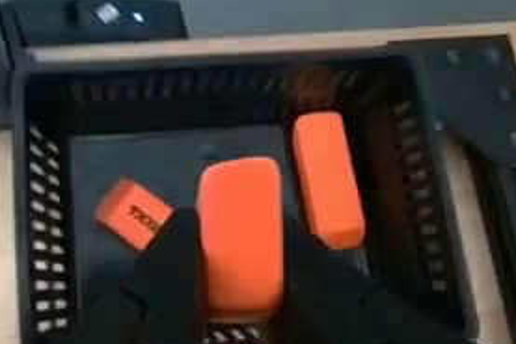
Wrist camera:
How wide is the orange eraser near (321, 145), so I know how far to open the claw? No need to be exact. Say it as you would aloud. one inch
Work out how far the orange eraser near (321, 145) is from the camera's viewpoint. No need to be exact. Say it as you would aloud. ten inches
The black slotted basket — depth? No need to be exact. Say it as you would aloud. ten inches
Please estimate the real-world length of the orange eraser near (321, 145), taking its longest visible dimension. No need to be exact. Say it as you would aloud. two inches
